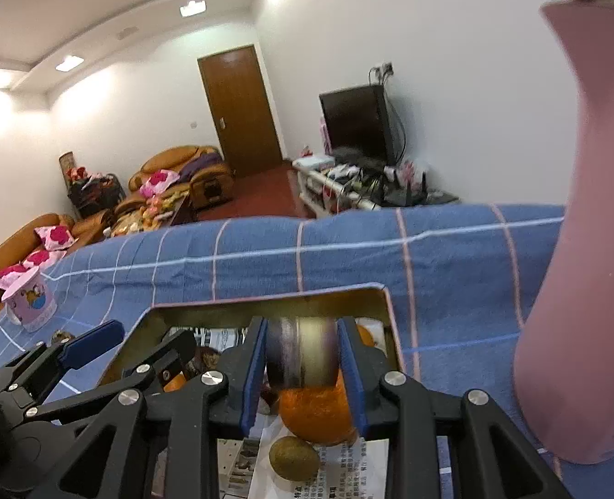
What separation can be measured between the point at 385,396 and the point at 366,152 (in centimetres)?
165.4

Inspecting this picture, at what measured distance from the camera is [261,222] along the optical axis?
281mm

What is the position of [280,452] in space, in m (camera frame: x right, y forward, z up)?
(-0.013, 0.118, -0.105)

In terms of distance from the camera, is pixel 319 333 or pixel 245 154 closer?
pixel 319 333

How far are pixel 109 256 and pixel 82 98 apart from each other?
4723mm

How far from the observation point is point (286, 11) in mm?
2106

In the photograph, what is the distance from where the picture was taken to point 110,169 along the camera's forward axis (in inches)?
136.53

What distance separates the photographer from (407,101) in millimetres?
1248

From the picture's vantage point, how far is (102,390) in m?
0.086

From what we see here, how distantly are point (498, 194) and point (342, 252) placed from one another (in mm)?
1029

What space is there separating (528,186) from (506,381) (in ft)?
3.133

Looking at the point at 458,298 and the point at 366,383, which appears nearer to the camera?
the point at 366,383

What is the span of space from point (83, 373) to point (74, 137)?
483.4 centimetres

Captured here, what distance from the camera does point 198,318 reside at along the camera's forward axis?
0.221 m

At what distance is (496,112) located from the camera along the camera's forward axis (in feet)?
2.512

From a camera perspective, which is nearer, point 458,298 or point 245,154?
point 458,298

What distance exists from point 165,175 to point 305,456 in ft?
12.201

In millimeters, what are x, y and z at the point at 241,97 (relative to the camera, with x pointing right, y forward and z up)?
(-992, 3784, 2324)

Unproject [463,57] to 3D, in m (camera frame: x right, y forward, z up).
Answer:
(0.614, 0.784, 0.747)

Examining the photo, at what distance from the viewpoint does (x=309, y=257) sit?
239 millimetres

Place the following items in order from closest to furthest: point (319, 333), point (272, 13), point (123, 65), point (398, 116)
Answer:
point (319, 333), point (398, 116), point (272, 13), point (123, 65)

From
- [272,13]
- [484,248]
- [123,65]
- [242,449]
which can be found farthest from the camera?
[123,65]

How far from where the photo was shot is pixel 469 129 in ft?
3.090
